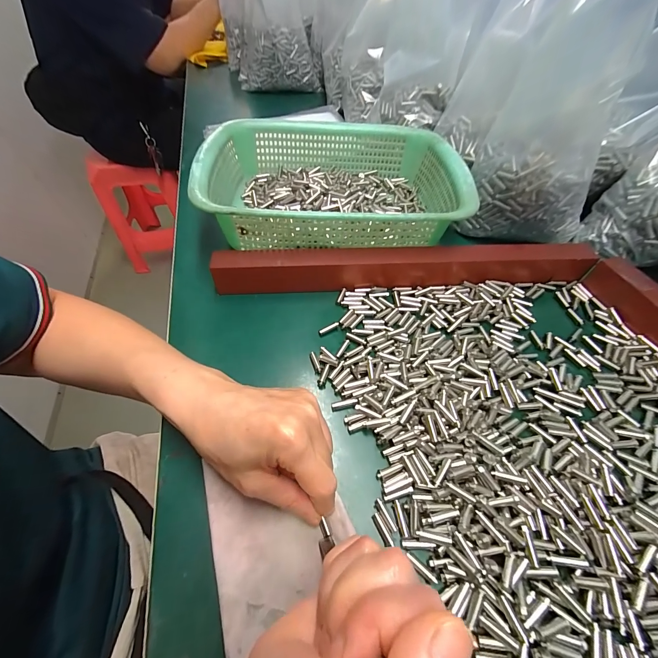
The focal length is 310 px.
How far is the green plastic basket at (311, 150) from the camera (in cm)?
37.3
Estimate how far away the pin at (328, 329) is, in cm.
29.5
